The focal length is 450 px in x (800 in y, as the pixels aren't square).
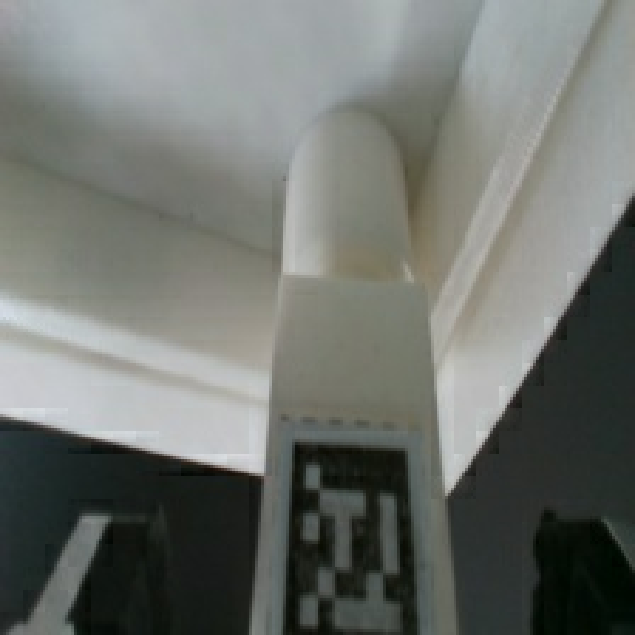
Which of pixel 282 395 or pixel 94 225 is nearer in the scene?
pixel 282 395

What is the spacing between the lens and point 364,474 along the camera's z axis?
0.255ft

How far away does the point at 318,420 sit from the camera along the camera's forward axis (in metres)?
0.081

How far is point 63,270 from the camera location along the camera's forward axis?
4.44 inches

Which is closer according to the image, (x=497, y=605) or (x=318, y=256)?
(x=318, y=256)

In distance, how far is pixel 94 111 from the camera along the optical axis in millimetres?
114

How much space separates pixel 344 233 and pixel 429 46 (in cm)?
3.4

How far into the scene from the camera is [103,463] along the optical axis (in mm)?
190

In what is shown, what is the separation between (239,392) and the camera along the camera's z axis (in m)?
0.123

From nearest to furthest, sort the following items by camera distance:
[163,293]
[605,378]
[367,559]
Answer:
1. [367,559]
2. [163,293]
3. [605,378]

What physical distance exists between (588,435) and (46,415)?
0.195 metres

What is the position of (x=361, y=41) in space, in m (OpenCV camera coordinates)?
(0.009, -0.036, 0.106)

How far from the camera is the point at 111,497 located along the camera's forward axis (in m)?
0.203

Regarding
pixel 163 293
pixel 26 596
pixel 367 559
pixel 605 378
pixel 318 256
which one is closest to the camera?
pixel 367 559

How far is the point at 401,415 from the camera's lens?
83 millimetres

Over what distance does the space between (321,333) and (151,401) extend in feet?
0.197

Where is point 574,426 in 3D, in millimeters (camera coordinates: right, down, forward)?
(101, 26, 181)

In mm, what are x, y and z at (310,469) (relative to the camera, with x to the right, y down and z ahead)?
(-2, 15, 78)

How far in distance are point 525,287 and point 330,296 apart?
4.7 centimetres

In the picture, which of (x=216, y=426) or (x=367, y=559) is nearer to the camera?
(x=367, y=559)

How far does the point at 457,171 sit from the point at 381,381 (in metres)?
0.038

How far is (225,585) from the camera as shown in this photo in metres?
0.246

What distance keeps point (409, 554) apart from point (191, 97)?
8.1 centimetres
